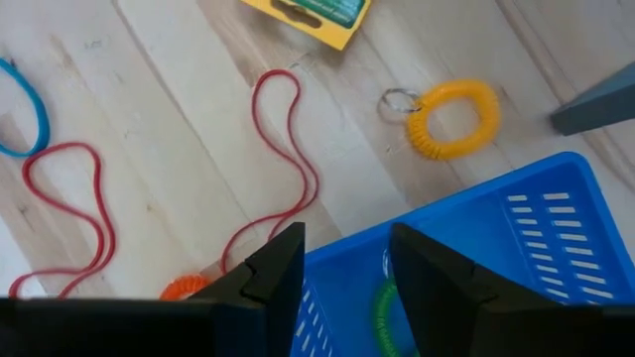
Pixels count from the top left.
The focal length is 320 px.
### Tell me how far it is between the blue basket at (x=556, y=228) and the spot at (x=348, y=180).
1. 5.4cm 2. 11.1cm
2

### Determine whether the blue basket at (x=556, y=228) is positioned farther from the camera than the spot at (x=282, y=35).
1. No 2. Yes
1

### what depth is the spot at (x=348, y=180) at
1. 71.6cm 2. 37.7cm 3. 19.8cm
3

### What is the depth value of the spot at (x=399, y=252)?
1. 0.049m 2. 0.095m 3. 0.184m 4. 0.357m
2

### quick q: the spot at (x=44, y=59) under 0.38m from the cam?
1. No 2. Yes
2

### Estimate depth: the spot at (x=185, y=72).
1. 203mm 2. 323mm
1

